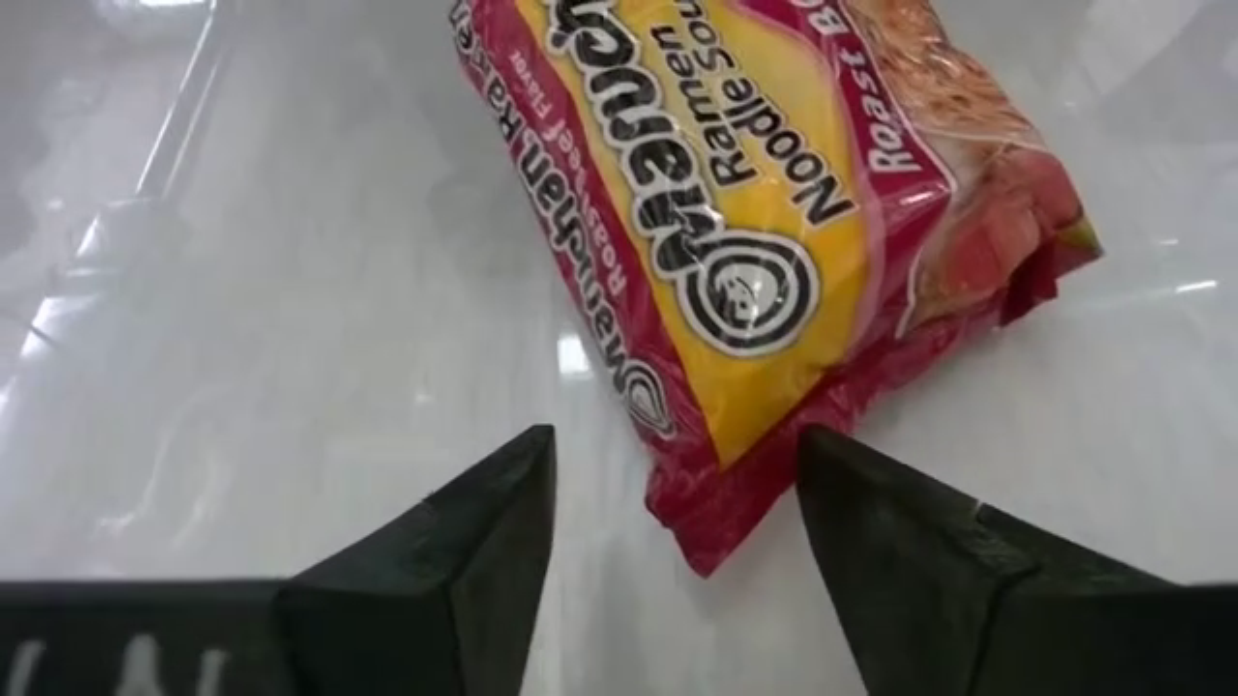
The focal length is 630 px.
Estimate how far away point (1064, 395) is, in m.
0.14
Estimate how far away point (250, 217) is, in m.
0.20
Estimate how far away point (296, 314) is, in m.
0.17
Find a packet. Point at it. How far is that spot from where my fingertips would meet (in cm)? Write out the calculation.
Where the fingertips would meet: pixel (682, 463), depth ≈ 11.0 cm
Packet: pixel (809, 209), depth ≈ 10.5 cm
Ahead = object depth - fingertip depth = 10.5 - 11.0 = -0.5 cm
Right of the fingertips ≈ 2.1 cm
Down from the fingertips ≈ -4.3 cm
Total distance = sqrt(ahead^2 + right^2 + down^2) = sqrt((-0.5)^2 + 2.1^2 + (-4.3)^2) = 4.8 cm
